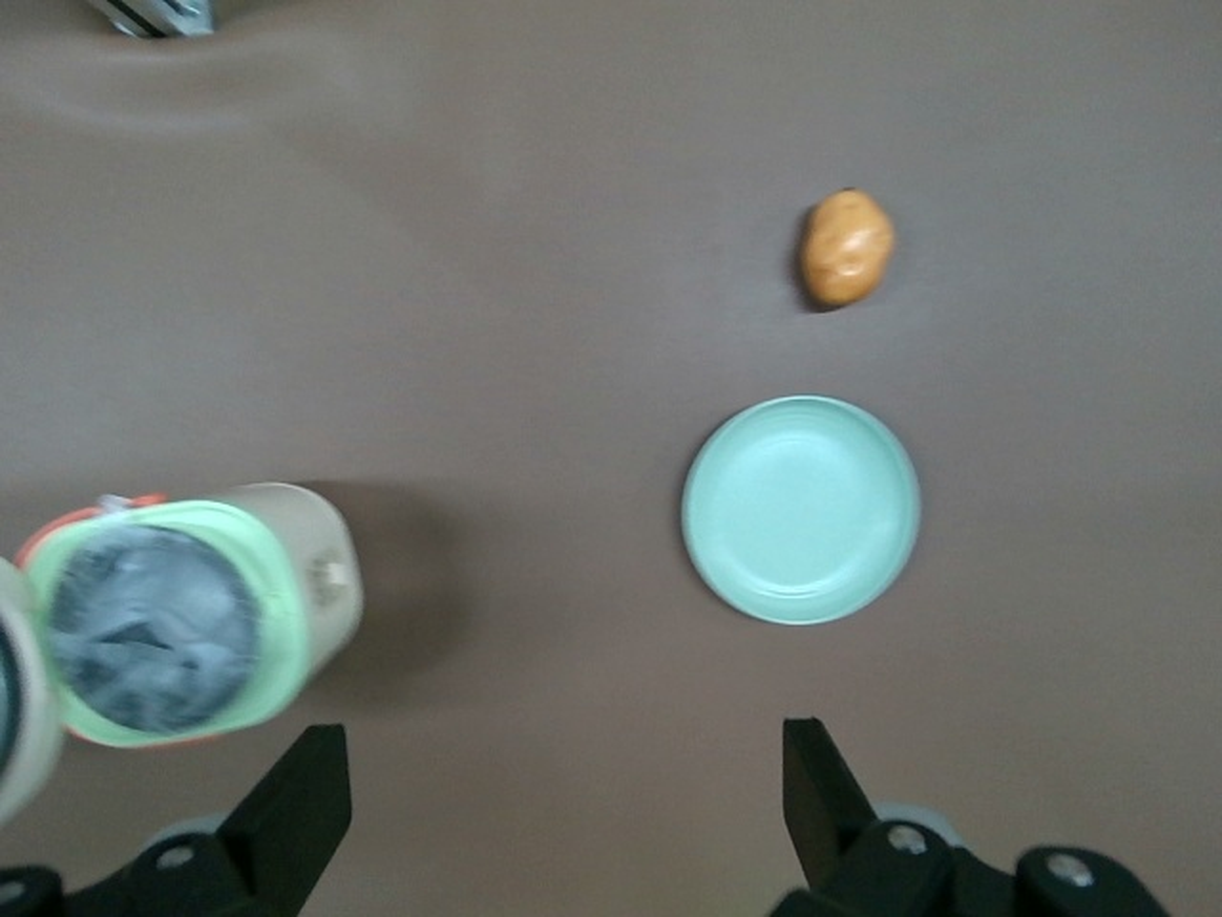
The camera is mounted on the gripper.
what's the real distance the potato seen at <850, 237> to the pale green plate seen at <804, 491>
Give it in centimetres.
The real-world distance between the potato seen at <850, 237> and the pale green plate seen at <804, 491> is approximately 21.4 centimeters.

How far is the potato seen at <850, 237> from me, looking through this camera? Give it in centimetres.
In this image, the depth of the potato seen at <850, 237> is roughly 58.1 centimeters.

With the gripper opened to 4 centimeters, will the potato seen at <850, 237> fit between the fingers? (yes/no)
No

Please tell me the depth of the pale green plate seen at <804, 491> as seen from the camera. Give it in centimetres.
Relative to the camera, the pale green plate seen at <804, 491> sits at a depth of 64.4 centimeters.

